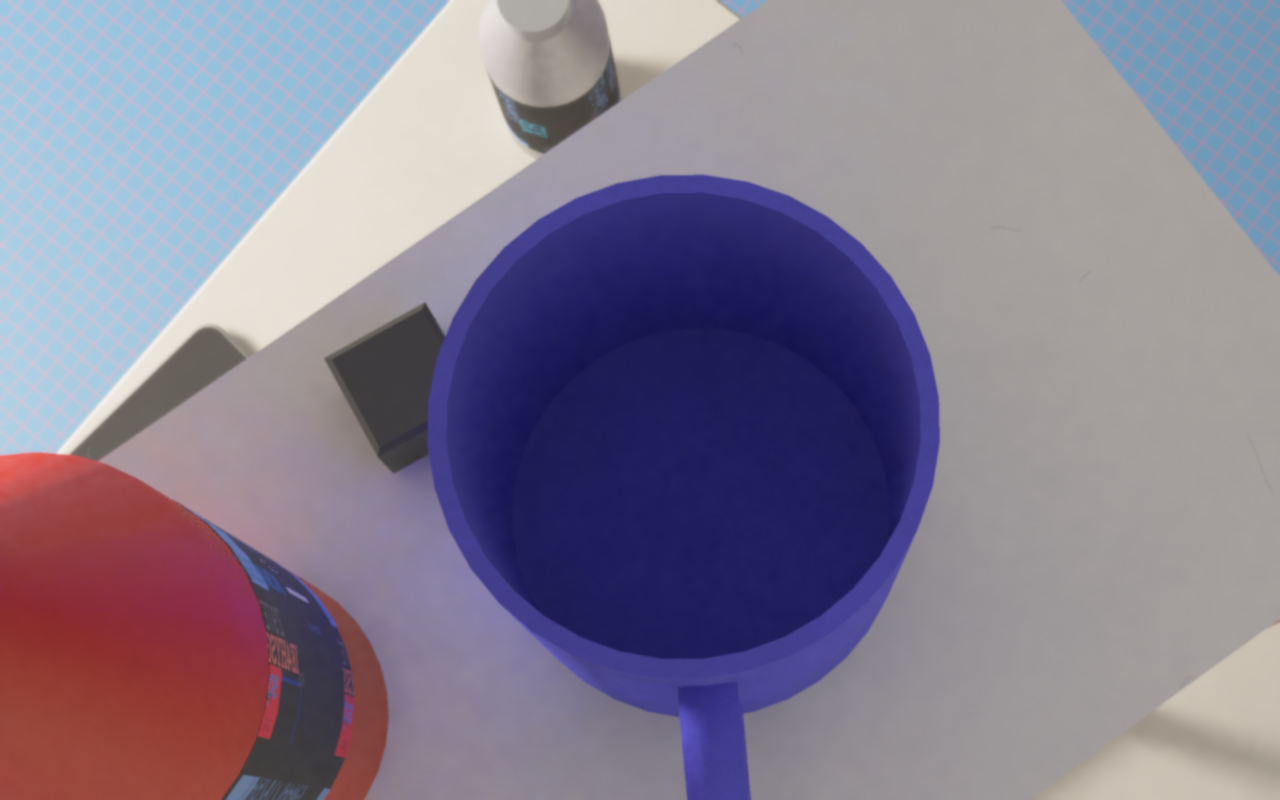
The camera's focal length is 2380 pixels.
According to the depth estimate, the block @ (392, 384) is 18.1 inches from the camera.
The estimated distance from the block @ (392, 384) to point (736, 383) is 2.7 inches.
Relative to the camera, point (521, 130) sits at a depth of 42.3 inches.
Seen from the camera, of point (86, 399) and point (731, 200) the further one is point (86, 399).
